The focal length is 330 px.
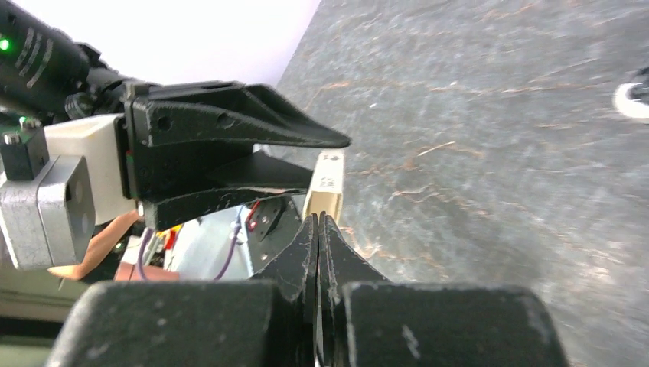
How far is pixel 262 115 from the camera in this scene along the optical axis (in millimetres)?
217

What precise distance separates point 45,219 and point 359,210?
240 millimetres

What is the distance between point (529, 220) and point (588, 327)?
59 mm

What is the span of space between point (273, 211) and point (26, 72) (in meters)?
0.317

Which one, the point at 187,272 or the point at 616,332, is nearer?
the point at 616,332

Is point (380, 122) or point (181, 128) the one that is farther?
point (380, 122)

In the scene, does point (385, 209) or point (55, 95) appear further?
point (385, 209)

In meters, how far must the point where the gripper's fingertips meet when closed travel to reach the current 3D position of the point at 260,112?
0.101

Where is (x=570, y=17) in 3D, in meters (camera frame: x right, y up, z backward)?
(0.158, 0.106, -0.209)

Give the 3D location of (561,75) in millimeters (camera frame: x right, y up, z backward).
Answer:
(147, 67, -202)

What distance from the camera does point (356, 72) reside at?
0.422 meters

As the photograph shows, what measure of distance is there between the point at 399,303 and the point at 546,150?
0.207 m

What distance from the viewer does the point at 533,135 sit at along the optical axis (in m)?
0.204

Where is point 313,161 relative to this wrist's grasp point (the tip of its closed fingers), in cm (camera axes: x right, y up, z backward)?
(-1.1, 4.7, -28.7)

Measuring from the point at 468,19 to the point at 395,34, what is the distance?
0.104 m

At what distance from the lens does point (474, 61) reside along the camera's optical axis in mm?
264

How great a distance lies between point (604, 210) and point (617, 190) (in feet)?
0.036

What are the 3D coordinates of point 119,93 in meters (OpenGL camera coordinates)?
(-0.137, 0.061, -0.221)

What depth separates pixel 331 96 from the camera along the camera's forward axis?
45.7 centimetres

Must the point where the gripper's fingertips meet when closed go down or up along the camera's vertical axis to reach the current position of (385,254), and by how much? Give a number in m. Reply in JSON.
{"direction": "down", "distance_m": 0.041}

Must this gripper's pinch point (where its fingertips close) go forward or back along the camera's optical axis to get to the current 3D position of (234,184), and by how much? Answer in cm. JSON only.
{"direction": "forward", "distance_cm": 6.4}

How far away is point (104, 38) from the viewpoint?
627 millimetres

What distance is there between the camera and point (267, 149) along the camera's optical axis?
0.592 meters

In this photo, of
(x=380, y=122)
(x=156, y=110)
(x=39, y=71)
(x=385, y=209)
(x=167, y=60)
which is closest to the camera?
(x=156, y=110)

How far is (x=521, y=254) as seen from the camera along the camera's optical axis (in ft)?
0.612

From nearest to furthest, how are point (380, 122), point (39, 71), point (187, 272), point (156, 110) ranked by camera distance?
point (156, 110) → point (39, 71) → point (380, 122) → point (187, 272)

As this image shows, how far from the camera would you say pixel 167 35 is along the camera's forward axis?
0.657 m
